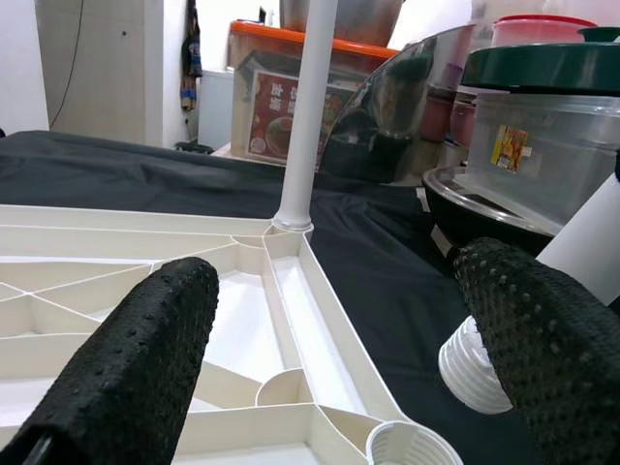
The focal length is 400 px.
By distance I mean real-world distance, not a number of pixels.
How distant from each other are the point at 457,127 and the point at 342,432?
0.752 meters

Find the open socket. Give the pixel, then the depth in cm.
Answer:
[415,448], 18.4 cm

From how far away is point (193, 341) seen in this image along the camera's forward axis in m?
0.080

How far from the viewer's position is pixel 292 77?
753mm

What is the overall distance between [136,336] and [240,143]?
0.778 metres

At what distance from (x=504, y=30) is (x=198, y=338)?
2.324 ft

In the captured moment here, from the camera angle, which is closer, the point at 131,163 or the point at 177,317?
the point at 177,317

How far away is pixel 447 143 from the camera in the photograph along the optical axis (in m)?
0.840

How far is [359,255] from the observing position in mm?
481

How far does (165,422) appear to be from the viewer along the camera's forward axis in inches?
2.69

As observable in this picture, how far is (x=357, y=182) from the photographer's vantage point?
78.3 centimetres

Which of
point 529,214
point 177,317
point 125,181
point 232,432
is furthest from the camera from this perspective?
point 125,181

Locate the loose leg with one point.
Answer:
[469,362]

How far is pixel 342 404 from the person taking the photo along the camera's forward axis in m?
0.243

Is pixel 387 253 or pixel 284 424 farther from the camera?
pixel 387 253

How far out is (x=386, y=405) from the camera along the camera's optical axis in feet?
0.726

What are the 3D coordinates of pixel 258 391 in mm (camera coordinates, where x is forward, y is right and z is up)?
(217, -31, -88)

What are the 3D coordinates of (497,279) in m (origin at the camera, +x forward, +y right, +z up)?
(0.082, 0.038, -0.010)

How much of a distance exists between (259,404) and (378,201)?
0.510m
